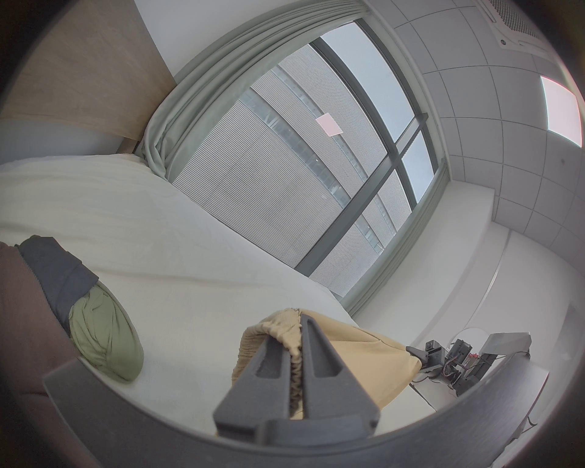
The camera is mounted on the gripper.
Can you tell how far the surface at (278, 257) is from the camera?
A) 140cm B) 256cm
A
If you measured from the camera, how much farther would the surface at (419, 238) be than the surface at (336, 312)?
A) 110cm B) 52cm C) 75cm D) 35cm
C
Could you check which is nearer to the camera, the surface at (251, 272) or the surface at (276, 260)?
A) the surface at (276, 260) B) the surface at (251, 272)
B
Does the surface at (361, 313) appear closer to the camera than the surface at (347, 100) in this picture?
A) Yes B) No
B
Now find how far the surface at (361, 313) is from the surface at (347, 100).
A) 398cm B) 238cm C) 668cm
B
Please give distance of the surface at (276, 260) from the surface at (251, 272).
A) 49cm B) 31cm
A
